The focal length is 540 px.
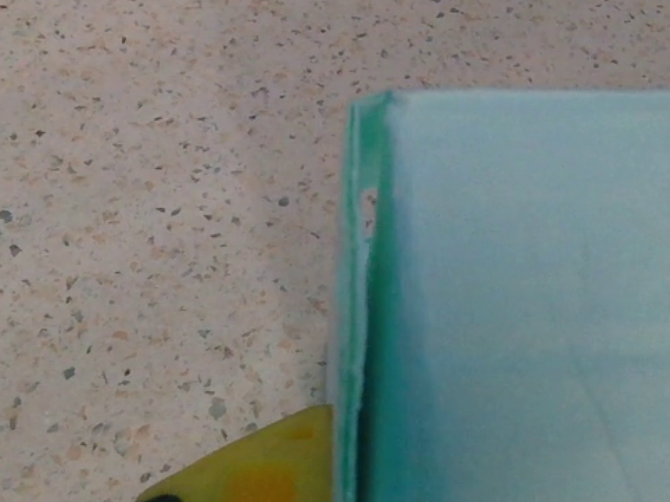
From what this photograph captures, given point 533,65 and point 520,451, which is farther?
point 533,65

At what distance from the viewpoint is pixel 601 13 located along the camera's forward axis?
214mm

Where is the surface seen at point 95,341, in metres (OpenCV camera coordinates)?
(-0.063, 0.024, 0.143)

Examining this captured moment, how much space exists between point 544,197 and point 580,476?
23 millimetres

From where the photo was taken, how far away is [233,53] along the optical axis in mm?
190

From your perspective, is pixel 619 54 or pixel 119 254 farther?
pixel 619 54

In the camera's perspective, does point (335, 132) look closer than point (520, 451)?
No

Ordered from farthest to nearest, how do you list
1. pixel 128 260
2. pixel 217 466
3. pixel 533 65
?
pixel 533 65 → pixel 128 260 → pixel 217 466

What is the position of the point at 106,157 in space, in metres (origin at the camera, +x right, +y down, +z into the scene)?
(-0.071, -0.029, 0.167)

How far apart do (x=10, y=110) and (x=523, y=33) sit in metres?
0.184

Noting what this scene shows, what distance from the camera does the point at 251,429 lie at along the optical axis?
0.446 feet

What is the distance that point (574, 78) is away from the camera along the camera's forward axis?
19.7 centimetres

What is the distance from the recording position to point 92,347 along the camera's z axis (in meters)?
0.142

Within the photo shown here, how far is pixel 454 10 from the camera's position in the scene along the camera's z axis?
0.208 metres

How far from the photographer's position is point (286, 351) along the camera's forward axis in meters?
0.145

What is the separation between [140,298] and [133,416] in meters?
0.031

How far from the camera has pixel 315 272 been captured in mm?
156

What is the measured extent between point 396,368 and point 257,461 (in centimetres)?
3.6

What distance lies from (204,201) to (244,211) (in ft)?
0.041

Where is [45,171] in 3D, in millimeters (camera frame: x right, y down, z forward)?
(-88, -24, 164)

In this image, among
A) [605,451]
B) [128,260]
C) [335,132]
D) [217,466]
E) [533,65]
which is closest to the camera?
[605,451]

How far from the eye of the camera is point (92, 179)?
0.164 meters

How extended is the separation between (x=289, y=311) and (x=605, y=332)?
11.2 centimetres
